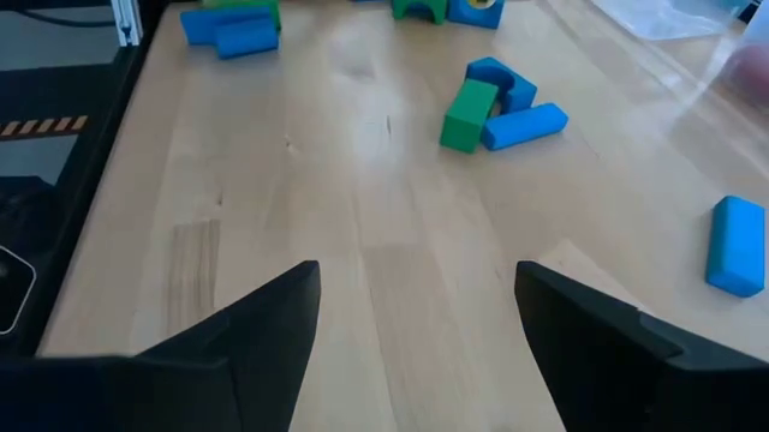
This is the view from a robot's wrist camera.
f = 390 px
Suppose the green block at (469, 113) and the blue block at (735, 253) swapped positions. From the camera's view, which side of the blue block at (735, 253) would the green block at (469, 113) sit on, right or left?
A. left
B. right
B
If this photo were flipped upside down, would the blue block at (735, 253) appear above the green block at (469, 113)?
A. yes
B. no
A
If a vertical crop line were drawn between the green block at (469, 113) and the blue block at (735, 253), which side, right or left, should you keep to retain the green block at (469, 113)?
A. left
B. right
A
